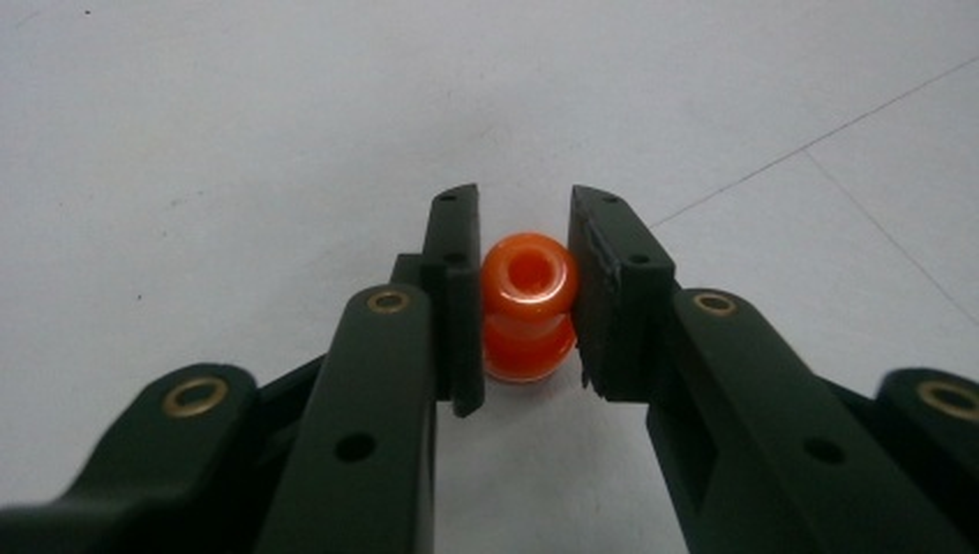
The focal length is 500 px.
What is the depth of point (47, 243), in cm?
13.1
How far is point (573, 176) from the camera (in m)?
0.140
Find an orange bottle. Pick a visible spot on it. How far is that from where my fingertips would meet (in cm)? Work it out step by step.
Where the fingertips would meet: at (511, 255), depth ≈ 10.8 cm
Orange bottle: at (527, 273), depth ≈ 10.4 cm
Forward = object depth − fingertip depth = 10.4 − 10.8 = -0.4 cm
Right of the fingertips ≈ 0.3 cm
Down from the fingertips ≈ 0.4 cm
Straight-line distance = √(forward² + right² + down²) = √((-0.4)² + 0.3² + 0.4²) = 0.6 cm
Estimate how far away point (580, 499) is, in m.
0.105
